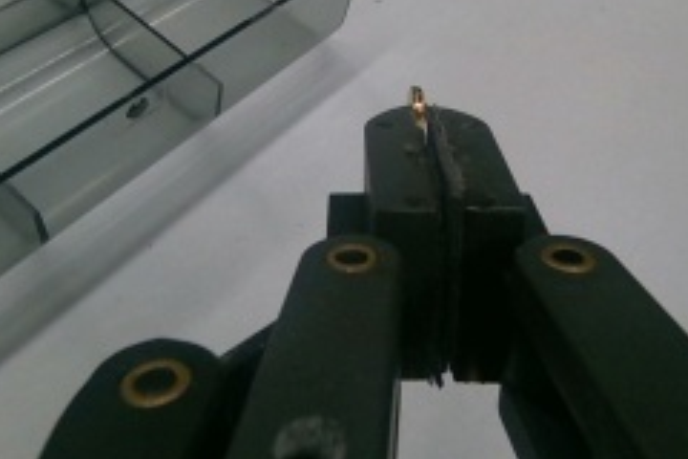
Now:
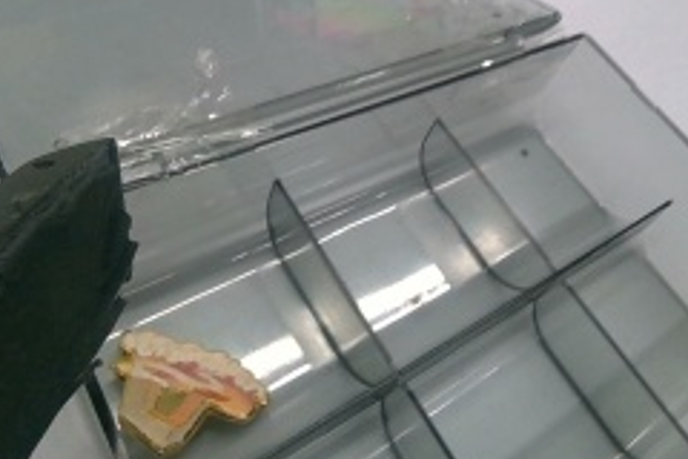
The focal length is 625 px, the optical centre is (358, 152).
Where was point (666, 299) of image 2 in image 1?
[256, 2]
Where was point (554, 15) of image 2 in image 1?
out of view
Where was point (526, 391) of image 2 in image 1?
[93, 89]
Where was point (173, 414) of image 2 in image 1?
out of view
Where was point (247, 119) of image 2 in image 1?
out of view
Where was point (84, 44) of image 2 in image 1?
out of view
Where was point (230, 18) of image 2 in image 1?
out of view
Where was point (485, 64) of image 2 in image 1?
out of view
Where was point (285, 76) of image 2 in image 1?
out of view
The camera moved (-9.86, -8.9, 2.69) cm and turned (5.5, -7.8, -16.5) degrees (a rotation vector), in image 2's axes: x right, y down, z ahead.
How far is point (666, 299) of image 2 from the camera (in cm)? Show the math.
Same point in image 1: (256, 2)
Lens distortion: small
Without the rotation = (256, 2) rotated by (-5.5, 7.8, 16.5) degrees = (379, 54)
Shift in x = 379 - 666 = -287 px
Pixels from centre = 379 - 358 = 21 px
Depth = (focal length * move right - pixels from centre * move ahead) / shift = (625 * (-9.86) - 21 * 2.69) / (-287) = (-6162.5 - 56.49) / (-287) = -6218.99 / (-287) = 21.7 cm
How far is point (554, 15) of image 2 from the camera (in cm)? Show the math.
Same point in image 1: out of view, so can't triangulate
Depth: about 22.0 cm
